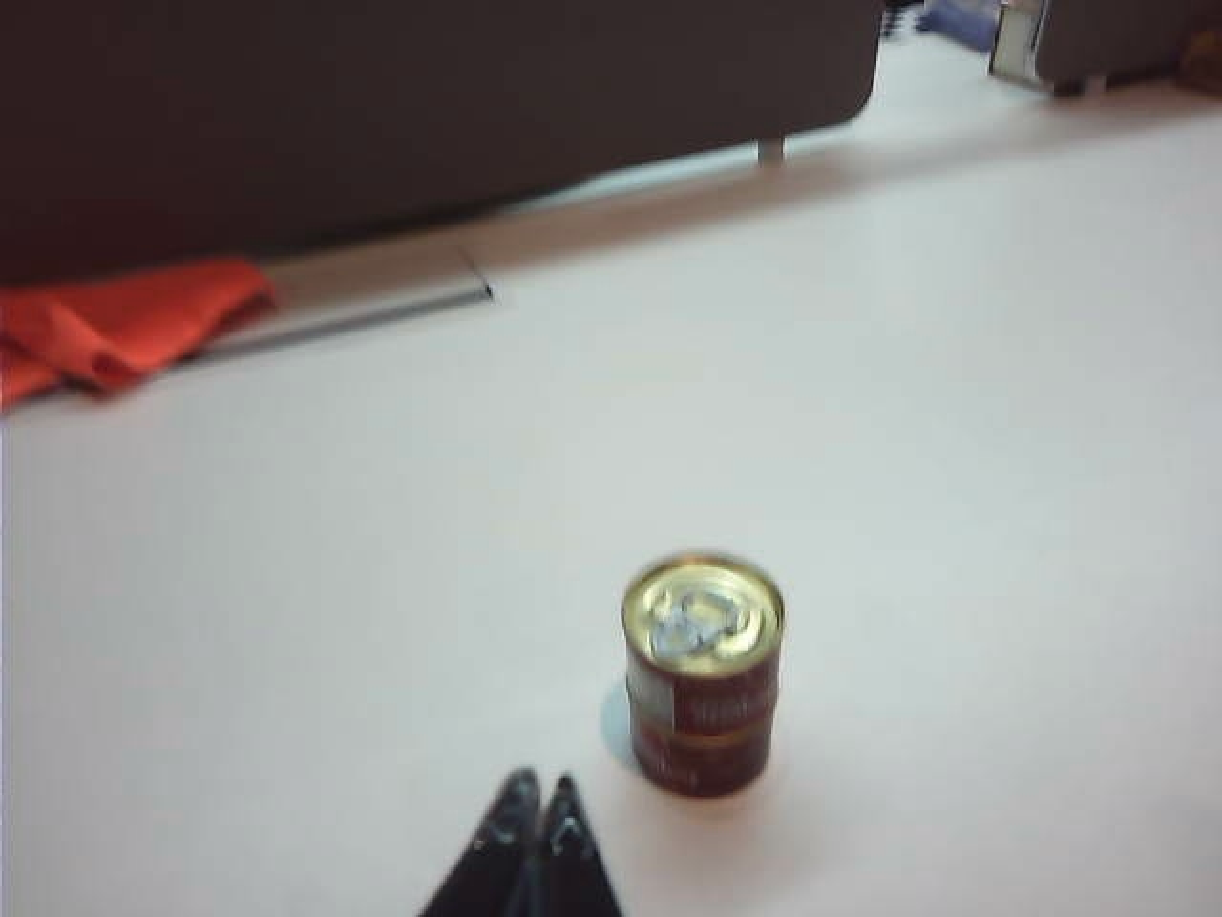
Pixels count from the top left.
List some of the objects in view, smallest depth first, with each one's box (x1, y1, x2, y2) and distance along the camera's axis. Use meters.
1. small brown can: [622, 554, 785, 797], 0.282 m
2. red cloth: [0, 258, 273, 407], 0.568 m

